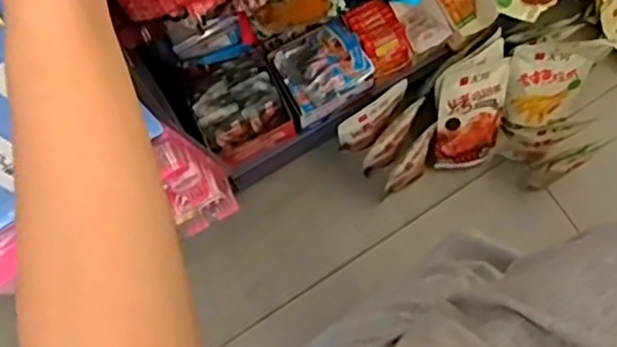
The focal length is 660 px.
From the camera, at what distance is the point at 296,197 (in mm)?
1358

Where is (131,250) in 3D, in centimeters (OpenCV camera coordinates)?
(-8.5, 3.5, 33.6)

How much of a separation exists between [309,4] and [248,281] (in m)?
0.608

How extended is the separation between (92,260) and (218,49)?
735mm

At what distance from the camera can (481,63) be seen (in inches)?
50.43

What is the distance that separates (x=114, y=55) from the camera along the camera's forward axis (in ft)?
1.100

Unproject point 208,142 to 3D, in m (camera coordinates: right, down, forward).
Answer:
(-0.176, -0.060, 1.193)

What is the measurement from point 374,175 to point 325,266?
0.681 ft

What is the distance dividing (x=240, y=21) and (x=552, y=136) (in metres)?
0.652

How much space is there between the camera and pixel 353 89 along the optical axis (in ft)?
4.034

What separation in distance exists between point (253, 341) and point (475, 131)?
1.988ft

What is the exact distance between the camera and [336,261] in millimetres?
1387

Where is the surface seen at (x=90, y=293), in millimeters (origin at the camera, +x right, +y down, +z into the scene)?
(-100, 54, 325)

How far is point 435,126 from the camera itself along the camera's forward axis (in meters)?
1.339

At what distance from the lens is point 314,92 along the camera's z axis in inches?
47.99

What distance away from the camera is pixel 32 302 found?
0.329 metres

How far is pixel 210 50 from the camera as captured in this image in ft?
3.313
